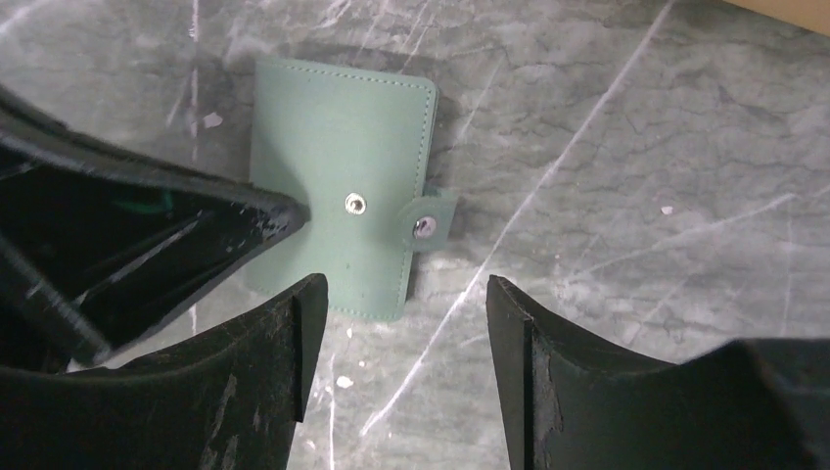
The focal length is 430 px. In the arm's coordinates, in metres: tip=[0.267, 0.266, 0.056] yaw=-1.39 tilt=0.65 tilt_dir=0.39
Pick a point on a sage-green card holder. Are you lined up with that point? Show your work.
Sage-green card holder: pixel (344, 119)
Going straight down, the gripper lands at: (426, 249)
Gap right in the picture ≈ -0.030 m
Gap up in the picture ≈ 0.056 m
Picture right, in the arm's axes = (cos(yaw), sin(yaw)) = (cos(-1.39), sin(-1.39)) = (0.180, -0.984)
Picture up, in the arm's axes = (-sin(yaw), cos(yaw)) = (0.984, 0.180)
Move = gap right * picture right + gap up * picture up = -0.030 * (0.180, -0.984) + 0.056 * (0.984, 0.180) = (0.050, 0.040) m
Goal = tip + move = (0.267, 0.266) + (0.050, 0.040) = (0.317, 0.306) m
Length of the move = sqrt(0.050^2 + 0.040^2) = 0.064 m
Lined up (within 0.02 m)? 0.064 >= 0.02, so no
